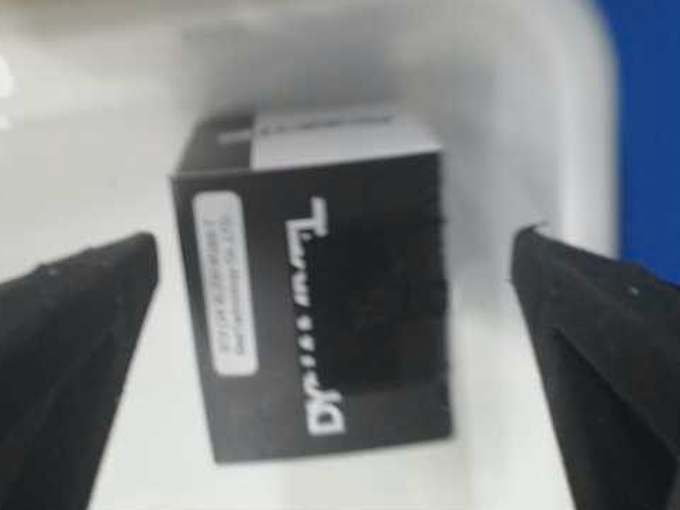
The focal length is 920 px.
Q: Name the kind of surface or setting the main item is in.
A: A white bin or tray.
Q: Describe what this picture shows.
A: A black box with white lettering and a white label sits in a white container, between two dark gripper fingers, with a strip of blue at the right.
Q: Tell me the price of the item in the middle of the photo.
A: Can't tell from the photo.
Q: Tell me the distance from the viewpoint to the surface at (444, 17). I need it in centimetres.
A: 19.5 cm.
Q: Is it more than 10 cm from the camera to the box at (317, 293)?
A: Yes.
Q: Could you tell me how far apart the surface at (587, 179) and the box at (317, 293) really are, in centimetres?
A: 6.7 cm.
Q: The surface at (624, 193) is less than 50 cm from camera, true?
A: Yes.
